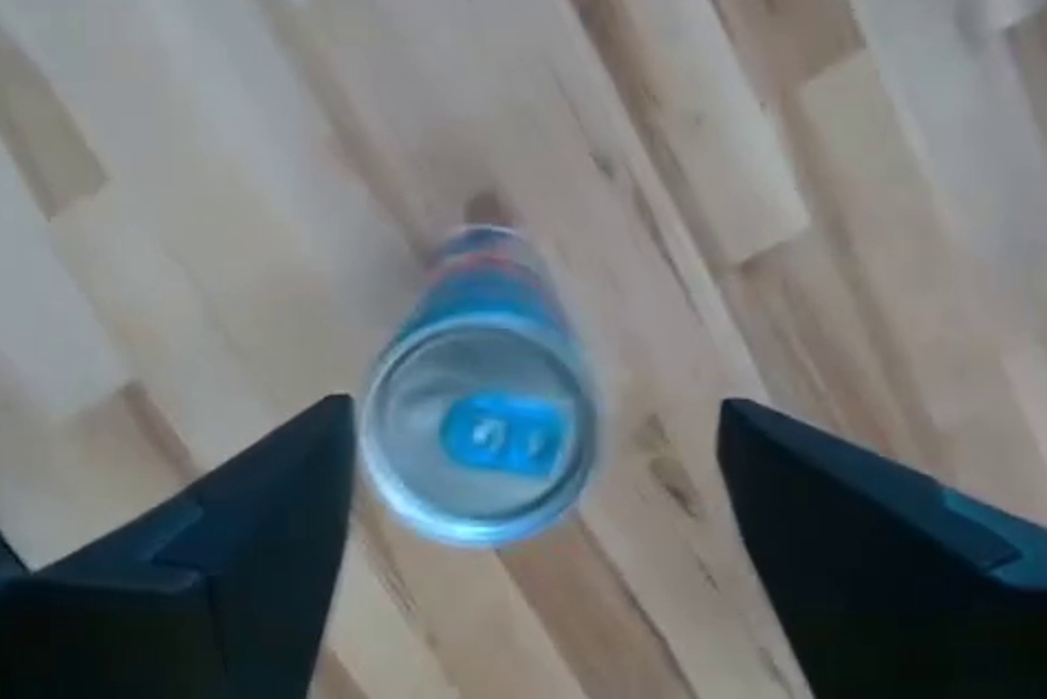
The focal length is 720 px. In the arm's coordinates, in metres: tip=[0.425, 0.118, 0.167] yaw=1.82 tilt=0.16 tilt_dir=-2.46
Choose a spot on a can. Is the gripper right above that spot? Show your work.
Can: pixel (481, 400)
Where the gripper would land: (551, 356)
Gap right in the picture ≈ -0.015 m
Gap up in the picture ≈ -0.010 m
Picture right, in the arm's axes = (cos(yaw), sin(yaw)) = (cos(1.82), sin(1.82)) = (-0.247, 0.969)
Picture up, in the arm's axes = (-sin(yaw), cos(yaw)) = (-0.969, -0.247)
Move = gap right × picture right + gap up × picture up = -0.015 × (-0.247, 0.969) + (-0.010) × (-0.969, -0.247) = (0.013, -0.012) m
New position = tip + move = (0.425, 0.118) + (0.013, -0.012) = (0.438, 0.106) m
Distance to move = √(0.013² + (-0.012)²) = 0.018 m
Lined up (within 0.02 m)? 0.018 < 0.02, so yes
